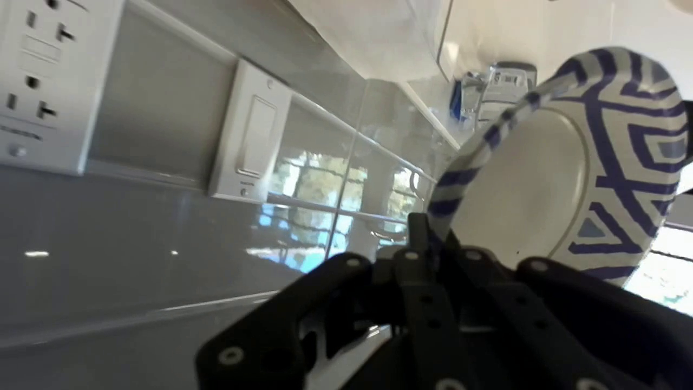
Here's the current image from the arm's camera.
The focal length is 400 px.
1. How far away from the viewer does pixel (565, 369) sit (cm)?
7.3 cm
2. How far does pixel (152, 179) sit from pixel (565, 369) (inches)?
11.2 in
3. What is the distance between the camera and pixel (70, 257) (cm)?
25.3 cm
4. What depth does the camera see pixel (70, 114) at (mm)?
233 mm
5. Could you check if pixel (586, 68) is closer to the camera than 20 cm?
yes
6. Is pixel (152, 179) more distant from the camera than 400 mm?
no
